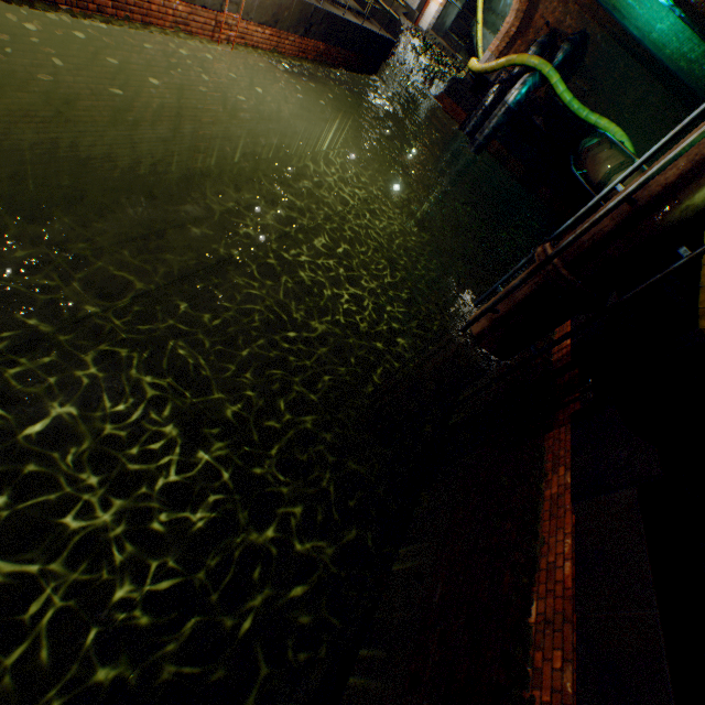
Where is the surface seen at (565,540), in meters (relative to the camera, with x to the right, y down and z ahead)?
(2.36, 2.08, 3.91)

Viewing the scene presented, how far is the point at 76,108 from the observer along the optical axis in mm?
6352

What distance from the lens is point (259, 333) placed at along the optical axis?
9141mm

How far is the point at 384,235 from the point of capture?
15.9 metres

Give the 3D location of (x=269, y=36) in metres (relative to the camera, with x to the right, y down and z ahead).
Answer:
(-2.01, -7.62, 8.51)

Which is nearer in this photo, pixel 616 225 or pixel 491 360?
pixel 616 225

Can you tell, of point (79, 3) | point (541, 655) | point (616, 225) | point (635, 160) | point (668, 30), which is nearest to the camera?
point (541, 655)

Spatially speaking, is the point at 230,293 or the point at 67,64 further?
the point at 230,293

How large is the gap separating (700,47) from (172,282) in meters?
16.2

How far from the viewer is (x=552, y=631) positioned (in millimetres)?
3301

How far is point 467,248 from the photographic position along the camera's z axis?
61.9 feet

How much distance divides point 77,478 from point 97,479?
0.87ft

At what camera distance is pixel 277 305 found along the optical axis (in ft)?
32.8

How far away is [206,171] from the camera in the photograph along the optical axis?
9.90m

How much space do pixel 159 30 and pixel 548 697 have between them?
10776 millimetres

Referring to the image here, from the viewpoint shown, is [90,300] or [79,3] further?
[90,300]

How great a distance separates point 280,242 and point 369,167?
9973 mm

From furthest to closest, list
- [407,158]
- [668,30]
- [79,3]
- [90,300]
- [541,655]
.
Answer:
[407,158], [668,30], [90,300], [79,3], [541,655]

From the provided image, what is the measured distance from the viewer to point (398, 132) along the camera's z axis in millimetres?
18875

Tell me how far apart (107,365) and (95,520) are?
2746 millimetres

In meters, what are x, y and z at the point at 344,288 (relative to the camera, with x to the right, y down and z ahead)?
(-0.28, -2.22, 12.12)

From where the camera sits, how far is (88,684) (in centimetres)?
443

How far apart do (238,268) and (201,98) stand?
3.94 metres
